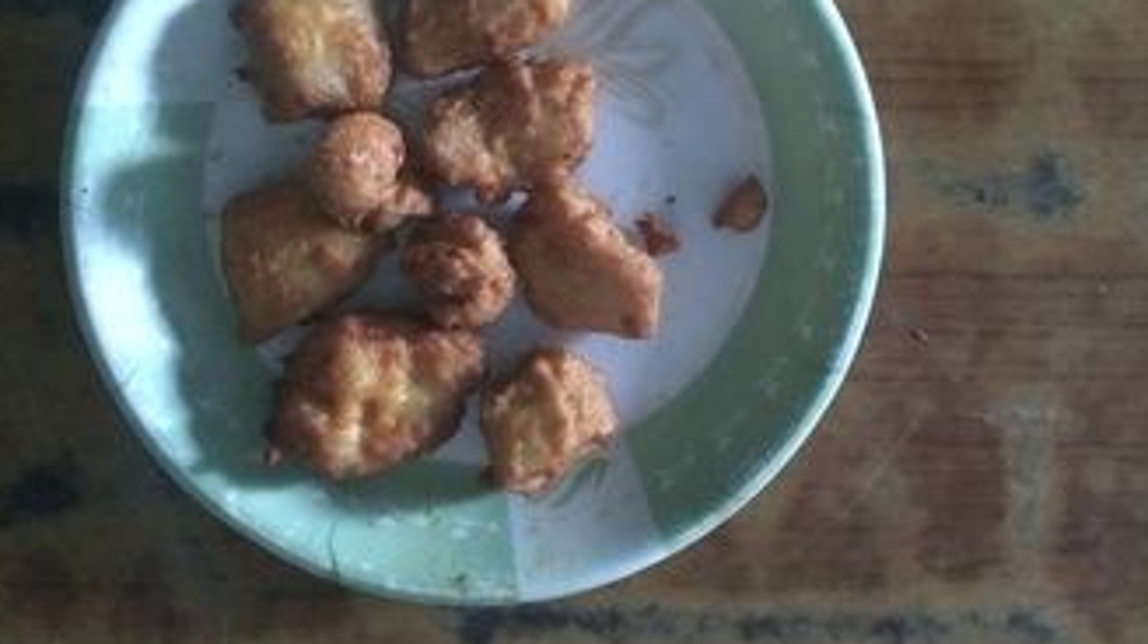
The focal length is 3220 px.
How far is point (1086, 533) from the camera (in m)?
0.74
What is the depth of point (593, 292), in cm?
70.5
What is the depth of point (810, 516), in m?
0.74
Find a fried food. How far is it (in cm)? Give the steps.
Pixel: (372, 393)
Edge pixels: (267, 432), (481, 351)
Size in the image = √((481 - 267)² + (432 - 351)²) = 229 px
True size ≈ 5.0 cm
Depth = focal length × true size / size in the image = 3220 × 5.0 / 229 = 70.3 cm
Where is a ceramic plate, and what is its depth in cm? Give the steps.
Pixel: (659, 145)
Edge pixels: (64, 173), (876, 215)
Size in the image = √((876 - 64)² + (215 - 173)²) = 813 px
True size ≈ 17.9 cm
Depth = focal length × true size / size in the image = 3220 × 17.9 / 813 = 70.9 cm
